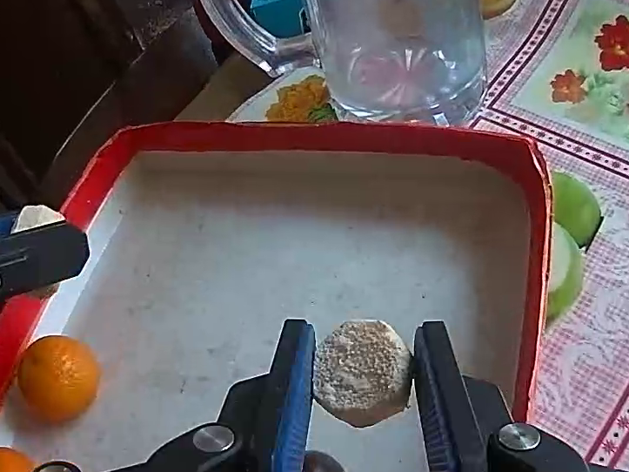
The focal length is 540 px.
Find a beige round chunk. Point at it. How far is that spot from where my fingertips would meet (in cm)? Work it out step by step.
Where the fingertips would meet: pixel (363, 346), depth ≈ 12.9 cm
Beige round chunk: pixel (363, 370), depth ≈ 12.0 cm
Ahead = object depth - fingertip depth = 12.0 - 12.9 = -0.9 cm
Right of the fingertips ≈ 0.0 cm
Down from the fingertips ≈ 0.3 cm
Total distance = sqrt(ahead^2 + right^2 + down^2) = sqrt((-0.9)^2 + 0.0^2 + 0.3^2) = 0.9 cm
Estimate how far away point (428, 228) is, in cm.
20.7
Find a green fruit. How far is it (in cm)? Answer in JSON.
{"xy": [575, 205], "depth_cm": 20.5}
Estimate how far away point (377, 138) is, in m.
0.217
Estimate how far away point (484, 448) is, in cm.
7.6
